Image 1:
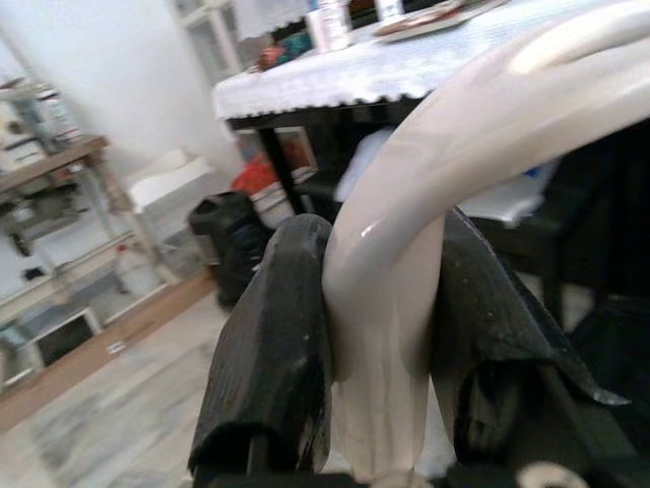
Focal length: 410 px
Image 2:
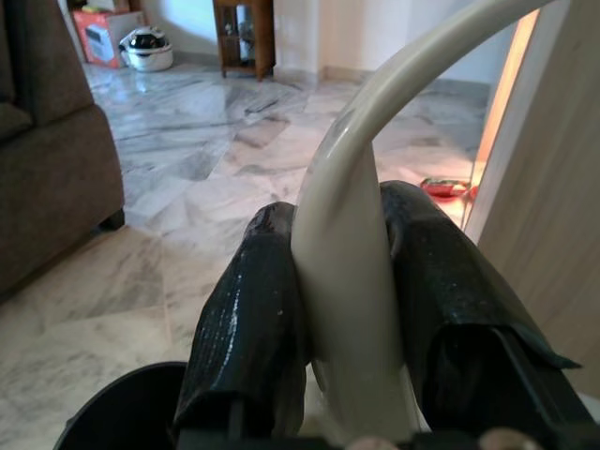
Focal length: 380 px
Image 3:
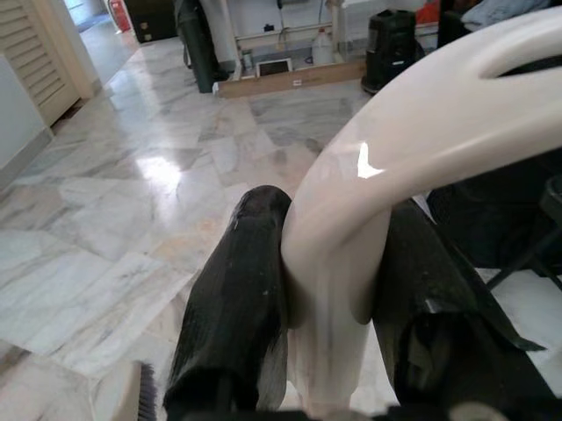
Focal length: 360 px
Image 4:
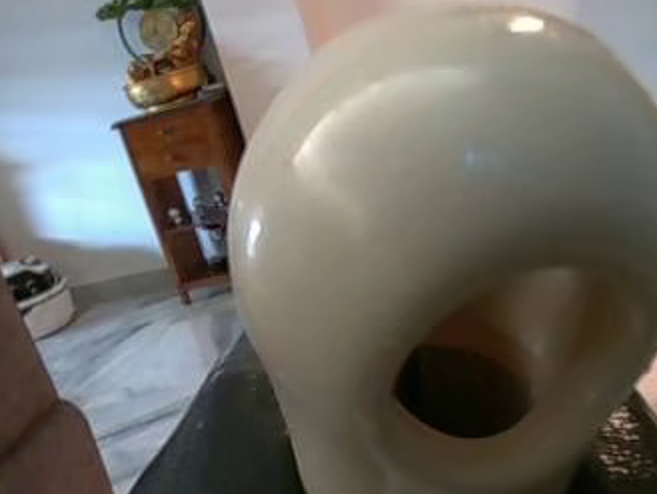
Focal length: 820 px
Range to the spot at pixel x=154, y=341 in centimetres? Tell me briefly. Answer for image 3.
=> Around 94.9 cm.
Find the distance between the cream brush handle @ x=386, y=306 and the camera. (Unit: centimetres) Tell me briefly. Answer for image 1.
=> It's roughly 6.4 cm from the lens.
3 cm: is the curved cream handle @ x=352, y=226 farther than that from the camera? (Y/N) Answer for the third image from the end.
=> Y
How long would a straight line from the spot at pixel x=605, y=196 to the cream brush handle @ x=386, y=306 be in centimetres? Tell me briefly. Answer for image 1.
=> The distance is about 90.1 cm.
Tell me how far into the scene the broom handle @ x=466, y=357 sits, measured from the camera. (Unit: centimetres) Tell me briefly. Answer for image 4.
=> It's 6.0 cm away.
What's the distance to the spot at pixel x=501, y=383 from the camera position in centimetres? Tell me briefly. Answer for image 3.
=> About 7.9 cm from the camera.
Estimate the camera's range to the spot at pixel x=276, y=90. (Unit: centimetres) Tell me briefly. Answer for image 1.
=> Depth: 106.7 cm.
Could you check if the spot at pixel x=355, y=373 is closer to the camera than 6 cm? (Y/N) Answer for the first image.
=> N
